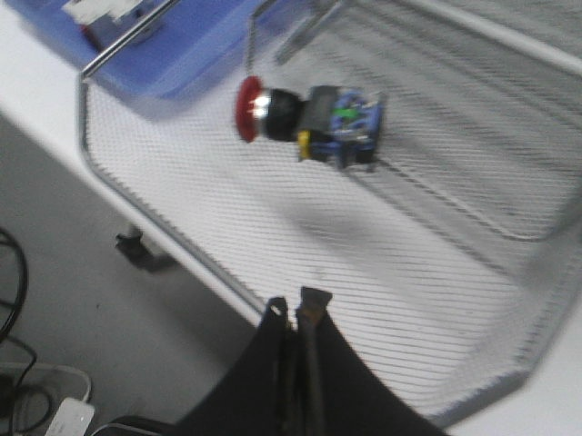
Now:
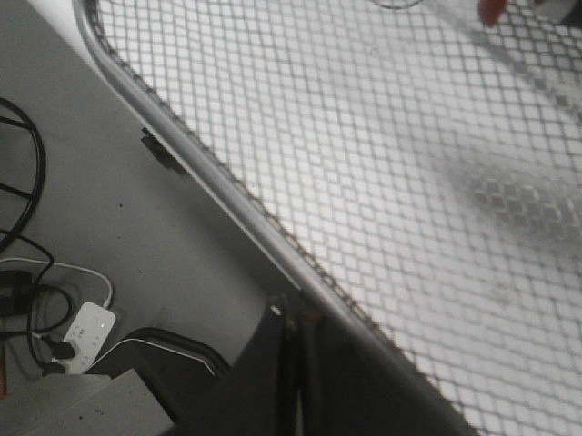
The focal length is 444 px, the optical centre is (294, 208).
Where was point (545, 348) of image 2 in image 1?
[340, 296]
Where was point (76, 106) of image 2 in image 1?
[57, 223]
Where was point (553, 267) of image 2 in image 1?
[343, 256]
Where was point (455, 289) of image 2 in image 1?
[295, 273]
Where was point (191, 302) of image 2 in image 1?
[164, 388]
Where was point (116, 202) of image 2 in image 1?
[93, 302]
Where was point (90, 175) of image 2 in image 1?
[69, 281]
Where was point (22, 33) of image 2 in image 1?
[9, 166]
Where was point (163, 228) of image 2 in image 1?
[136, 321]
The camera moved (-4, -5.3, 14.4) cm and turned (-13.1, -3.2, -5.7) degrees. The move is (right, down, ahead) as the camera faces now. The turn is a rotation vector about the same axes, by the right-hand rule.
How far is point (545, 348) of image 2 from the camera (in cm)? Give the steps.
Same point in image 1: (340, 296)
Lens distortion: small
With the camera's turn undone = (340, 296) rotated by (13.1, 3.2, 5.7) degrees = (360, 199)
Shift in x = 360 - 545 = -185 px
Pixels from centre = 360 - 294 = 66 px
Depth = (focal length × move right - pixels from centre × move ahead) / shift = (444 × (-4) - 66 × 14.4) / (-185) = (-1776 - 950.4) / (-185) = -2726.4 / (-185) = 14.7 cm
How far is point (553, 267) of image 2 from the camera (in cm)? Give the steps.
Same point in image 1: (343, 256)
Lens distortion: small
With the camera's turn undone = (343, 256) rotated by (13.1, 3.2, 5.7) degrees = (368, 160)
Shift in x = 368 - 553 = -185 px
Pixels from centre = 368 - 294 = 74 px
Depth = (focal length × move right - pixels from centre × move ahead) / shift = (444 × (-4) - 74 × 14.4) / (-185) = (-1776 - 1065.6) / (-185) = -2841.6 / (-185) = 15.4 cm
